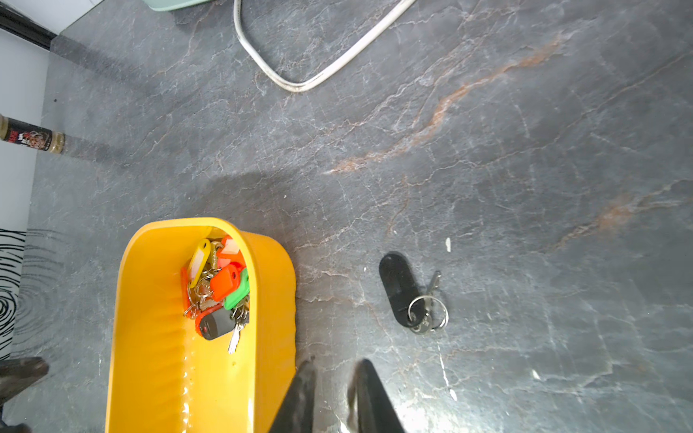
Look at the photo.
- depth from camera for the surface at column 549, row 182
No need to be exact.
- about 0.17 m
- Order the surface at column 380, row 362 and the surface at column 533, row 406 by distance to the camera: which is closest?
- the surface at column 533, row 406
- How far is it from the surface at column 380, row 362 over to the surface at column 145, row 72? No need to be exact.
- about 0.46 m
